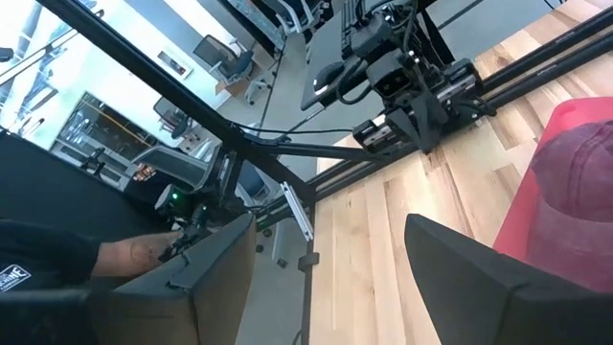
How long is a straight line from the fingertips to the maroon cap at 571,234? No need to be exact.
0.36 m
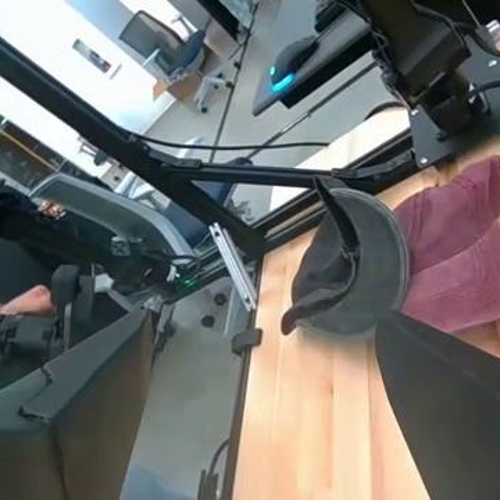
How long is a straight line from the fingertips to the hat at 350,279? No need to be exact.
0.44 m
